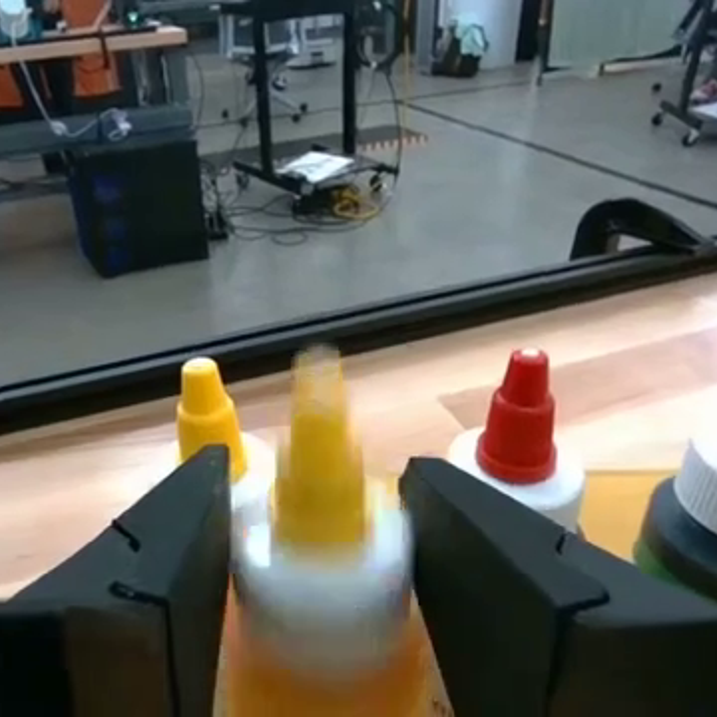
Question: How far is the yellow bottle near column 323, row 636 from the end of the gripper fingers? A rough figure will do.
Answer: Approx. 0.03m.

